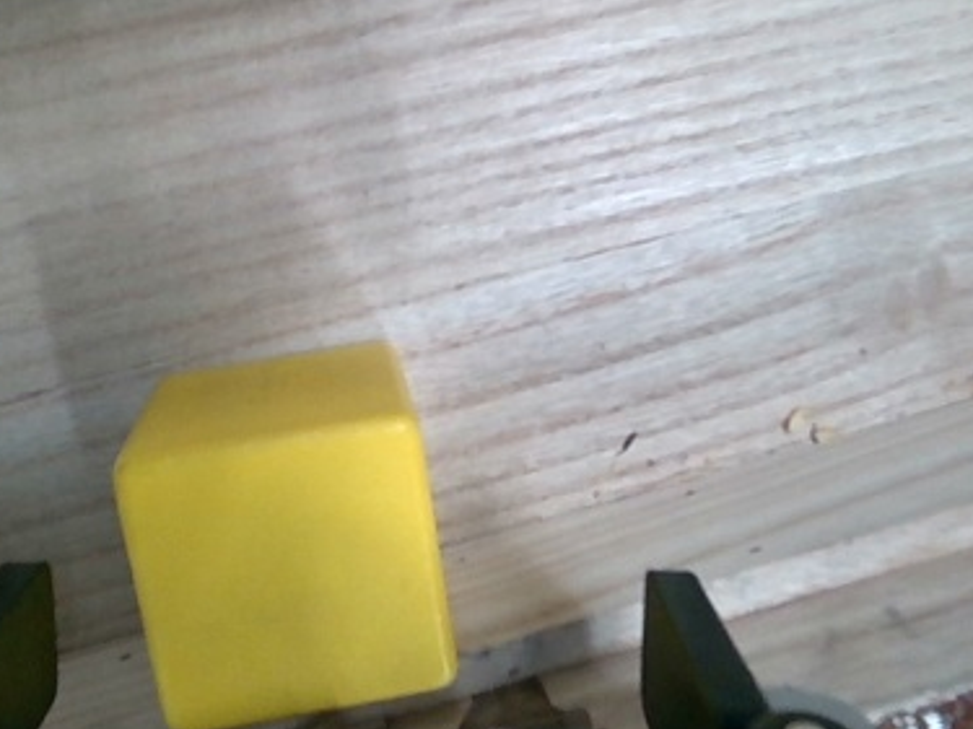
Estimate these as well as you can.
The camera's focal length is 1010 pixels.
Operator: Edge to edge, how wide is the yellow block near (286, 535)?
A: 0.5 cm B: 2.2 cm C: 1.0 cm D: 4.7 cm
Robot: D
